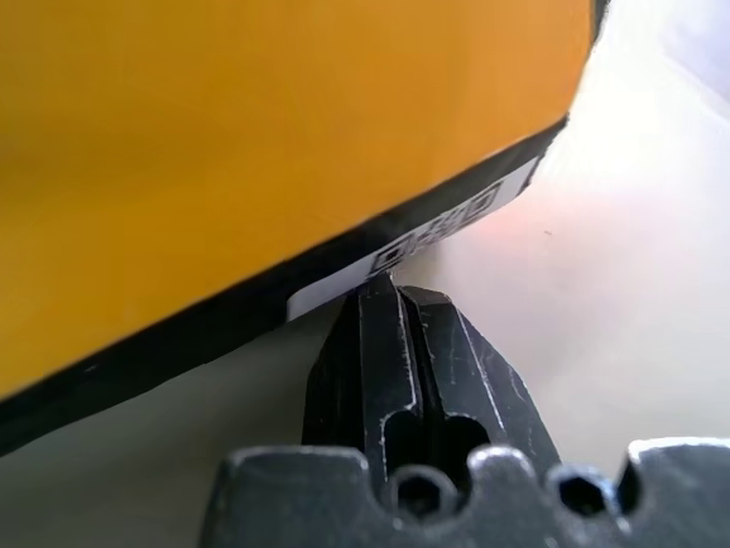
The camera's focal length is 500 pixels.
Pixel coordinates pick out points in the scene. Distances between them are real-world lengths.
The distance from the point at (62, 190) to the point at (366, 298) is 4 cm.
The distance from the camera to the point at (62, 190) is 5 cm.
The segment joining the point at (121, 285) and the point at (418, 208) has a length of 4 cm.
